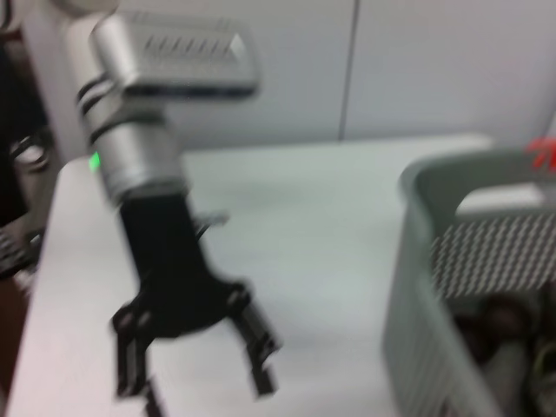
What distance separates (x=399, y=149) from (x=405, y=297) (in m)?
0.39

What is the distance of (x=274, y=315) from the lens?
502mm

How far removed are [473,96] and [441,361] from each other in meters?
0.52

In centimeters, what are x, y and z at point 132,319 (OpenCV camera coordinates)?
(-8.5, 6.1, 29.9)

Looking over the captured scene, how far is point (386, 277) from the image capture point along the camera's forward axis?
542mm

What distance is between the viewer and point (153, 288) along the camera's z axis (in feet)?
0.99

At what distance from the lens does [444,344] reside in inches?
11.87

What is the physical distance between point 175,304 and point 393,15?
1.620ft

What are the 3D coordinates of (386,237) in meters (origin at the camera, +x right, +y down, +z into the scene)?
(0.115, 0.029, 0.589)

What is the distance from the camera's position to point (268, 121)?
0.73 m

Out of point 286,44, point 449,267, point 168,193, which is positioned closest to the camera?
point 168,193

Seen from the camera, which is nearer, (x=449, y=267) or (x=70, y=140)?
(x=449, y=267)

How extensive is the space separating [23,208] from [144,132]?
538 mm

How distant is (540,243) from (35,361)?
17.73 inches

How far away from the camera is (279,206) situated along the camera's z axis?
626 millimetres

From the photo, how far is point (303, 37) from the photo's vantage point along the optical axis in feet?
2.14

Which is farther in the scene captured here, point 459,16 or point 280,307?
point 459,16

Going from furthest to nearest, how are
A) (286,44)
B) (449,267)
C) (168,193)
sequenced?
(286,44) > (449,267) > (168,193)

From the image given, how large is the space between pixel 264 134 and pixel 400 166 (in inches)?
7.57

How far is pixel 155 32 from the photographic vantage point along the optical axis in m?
0.28

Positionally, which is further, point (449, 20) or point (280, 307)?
point (449, 20)

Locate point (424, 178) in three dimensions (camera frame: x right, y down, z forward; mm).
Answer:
(101, -24, 380)

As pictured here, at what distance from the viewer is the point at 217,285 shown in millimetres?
318
